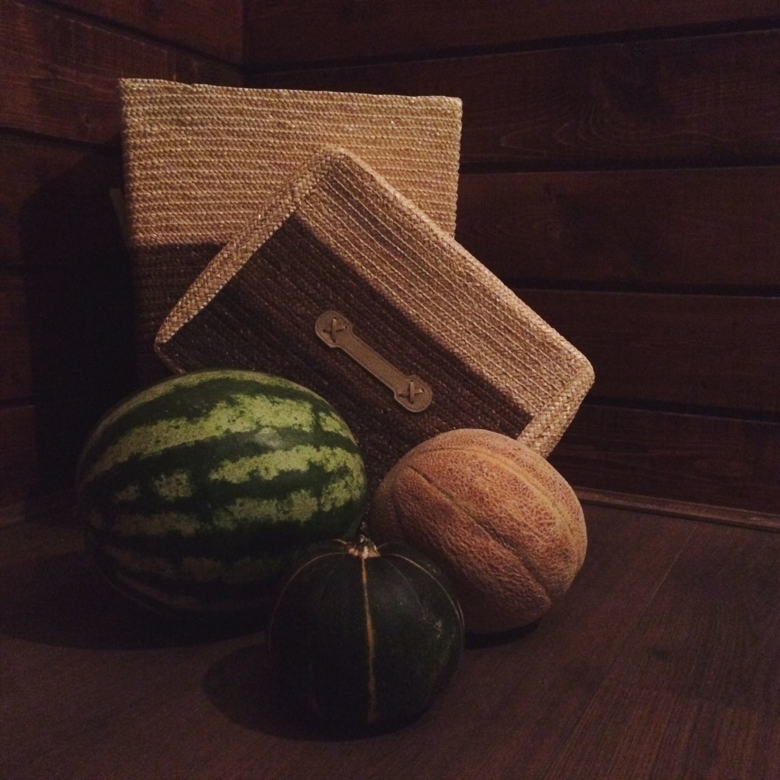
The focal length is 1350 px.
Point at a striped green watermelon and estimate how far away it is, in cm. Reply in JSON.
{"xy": [215, 490], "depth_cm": 101.0}
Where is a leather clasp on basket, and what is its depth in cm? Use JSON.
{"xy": [373, 362], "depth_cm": 125.5}
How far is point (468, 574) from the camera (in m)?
1.03
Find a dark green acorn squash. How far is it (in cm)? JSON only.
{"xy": [365, 634], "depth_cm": 92.4}
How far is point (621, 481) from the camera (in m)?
1.48
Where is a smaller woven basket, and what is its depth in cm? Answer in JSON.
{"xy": [378, 318], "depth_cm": 125.9}
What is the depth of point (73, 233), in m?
1.40
